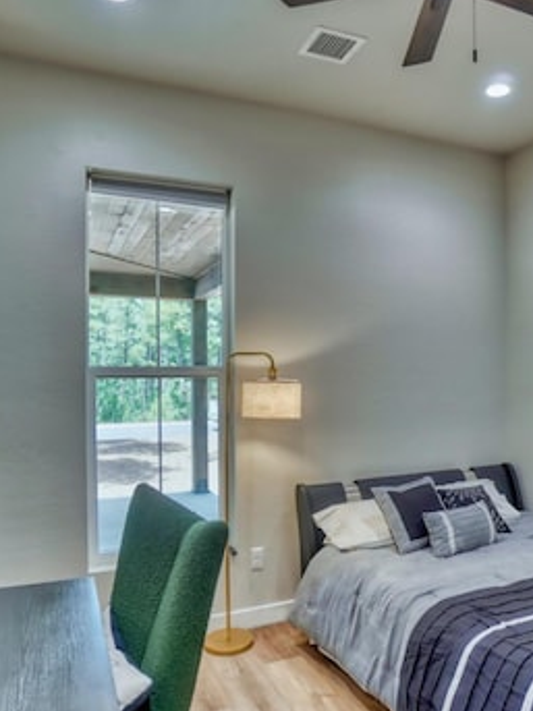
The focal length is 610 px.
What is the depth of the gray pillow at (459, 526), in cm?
316.6
